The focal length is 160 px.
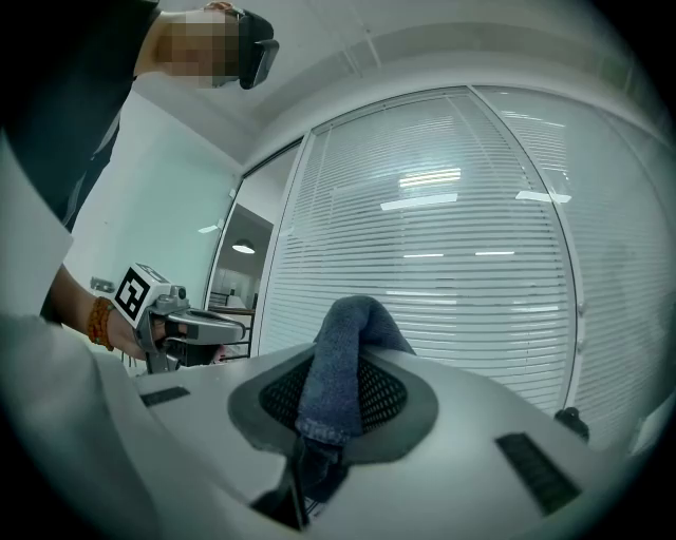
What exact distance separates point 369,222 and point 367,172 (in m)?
0.248

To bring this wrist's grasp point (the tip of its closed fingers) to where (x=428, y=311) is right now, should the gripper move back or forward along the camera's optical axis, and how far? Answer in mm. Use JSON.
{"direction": "forward", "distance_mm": 265}

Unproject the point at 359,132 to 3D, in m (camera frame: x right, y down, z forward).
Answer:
(0.116, -0.720, 0.703)

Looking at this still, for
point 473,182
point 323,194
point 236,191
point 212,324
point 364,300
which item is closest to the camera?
point 364,300

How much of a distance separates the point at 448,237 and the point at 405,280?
0.576ft

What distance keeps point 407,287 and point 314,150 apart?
3.094ft

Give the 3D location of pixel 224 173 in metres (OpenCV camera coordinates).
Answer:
(-1.136, -0.918, 1.247)

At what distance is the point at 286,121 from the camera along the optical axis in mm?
1110

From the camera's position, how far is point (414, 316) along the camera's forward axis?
0.384 m

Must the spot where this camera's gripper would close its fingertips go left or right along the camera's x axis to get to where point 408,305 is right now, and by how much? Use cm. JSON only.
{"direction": "right", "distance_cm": 19.7}

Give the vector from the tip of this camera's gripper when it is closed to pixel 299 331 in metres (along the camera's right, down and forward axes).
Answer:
(-0.131, 0.184, 0.422)

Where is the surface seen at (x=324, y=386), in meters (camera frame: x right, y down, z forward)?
(-0.007, 0.061, 0.068)

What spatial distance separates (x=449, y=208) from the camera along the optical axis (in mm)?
409

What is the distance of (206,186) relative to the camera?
110.4 centimetres

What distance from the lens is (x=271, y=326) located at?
0.592m

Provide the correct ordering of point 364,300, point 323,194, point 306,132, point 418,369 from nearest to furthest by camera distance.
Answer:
point 418,369 < point 364,300 < point 323,194 < point 306,132

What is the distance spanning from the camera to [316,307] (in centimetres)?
53.3

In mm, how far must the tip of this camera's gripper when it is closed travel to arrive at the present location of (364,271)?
397

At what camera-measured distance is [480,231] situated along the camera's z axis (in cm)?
34.9

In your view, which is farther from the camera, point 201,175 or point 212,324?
point 201,175

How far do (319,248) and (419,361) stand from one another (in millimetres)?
561

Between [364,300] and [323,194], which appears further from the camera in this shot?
[323,194]

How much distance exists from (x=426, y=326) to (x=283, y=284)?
0.537 metres

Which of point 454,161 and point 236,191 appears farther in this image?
point 236,191

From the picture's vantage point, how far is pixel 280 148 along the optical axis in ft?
3.512

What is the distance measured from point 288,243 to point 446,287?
2.055 ft

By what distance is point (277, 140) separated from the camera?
107.8 cm
